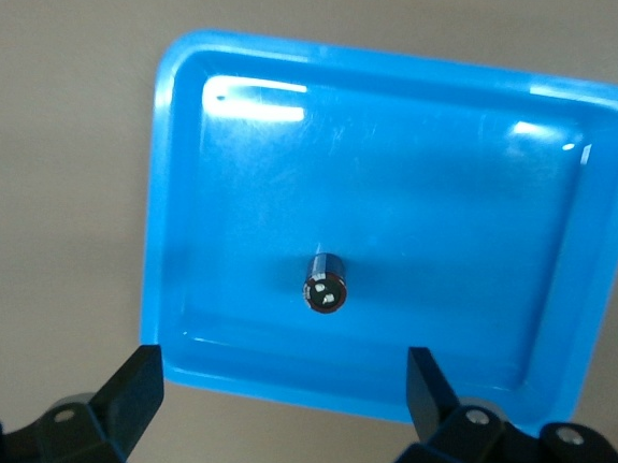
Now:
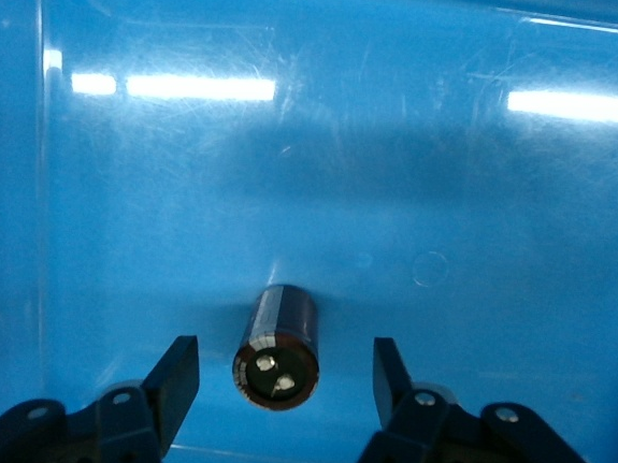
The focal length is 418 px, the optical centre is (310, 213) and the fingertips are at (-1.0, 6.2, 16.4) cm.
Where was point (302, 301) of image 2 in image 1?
[337, 261]
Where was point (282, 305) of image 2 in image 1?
[327, 261]
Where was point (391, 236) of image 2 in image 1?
[389, 224]
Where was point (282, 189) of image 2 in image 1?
[327, 198]
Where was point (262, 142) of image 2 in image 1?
[317, 171]
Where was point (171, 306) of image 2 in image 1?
[261, 264]
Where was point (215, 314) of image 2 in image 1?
[286, 268]
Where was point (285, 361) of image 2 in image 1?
[330, 287]
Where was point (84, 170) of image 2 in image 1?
[217, 186]
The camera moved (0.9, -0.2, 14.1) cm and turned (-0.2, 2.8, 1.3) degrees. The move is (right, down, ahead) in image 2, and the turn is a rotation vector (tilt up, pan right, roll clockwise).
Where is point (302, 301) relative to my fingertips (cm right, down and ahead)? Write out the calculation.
Match in image 1: (337, 261)
Lens distortion: small
Corrected for the turn = (337, 261) rotated by (0.2, -2.8, -1.3) degrees = (318, 259)
Parallax in y = 259 - 301 = -42 px
Pixels from centre = 259 - 213 = 46 px
Depth = (focal length * move down - pixels from centre * move ahead) / parallax = (418 * (-0.2) - 46 * 14.1) / (-42) = (-83.6 - 648.6) / (-42) = -732.2 / (-42) = 17.4 cm
Right of the camera = (x - centre x) * depth / focal length = (302 - 310) * 17.4 / 418 = -0.3 cm
Down from the camera = (y - centre y) * depth / focal length = (301 - 213) * 17.4 / 418 = 3.7 cm
Offset = (right, down, depth) - fingertips = (-0.3, 3.7, 17.4) - (-1.0, 6.2, 16.4) = (0.7, -2.5, 1.0) cm
If I closed now, would that point be between the fingertips? no
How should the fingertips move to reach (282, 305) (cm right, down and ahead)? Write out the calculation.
Match in image 1: (327, 261)
Lens distortion: small
Corrected for the turn = (327, 261) rotated by (0.2, -2.8, -1.3) degrees = (308, 259)
Parallax in y = 259 - 305 = -46 px
Pixels from centre = 259 - 213 = 46 px
Depth = (focal length * move down - pixels from centre * move ahead) / parallax = (418 * (-0.2) - 46 * 14.1) / (-46) = (-83.6 - 648.6) / (-46) = -732.2 / (-46) = 15.9 cm
Right of the camera = (x - centre x) * depth / focal length = (282 - 310) * 15.9 / 418 = -1.1 cm
Down from the camera = (y - centre y) * depth / focal length = (305 - 213) * 15.9 / 418 = 3.5 cm
Offset = (right, down, depth) - fingertips = (-1.1, 3.5, 15.9) - (-1.0, 6.2, 16.4) = (-0.1, -2.7, -0.5) cm
If I closed now, would that point be between the fingertips? no
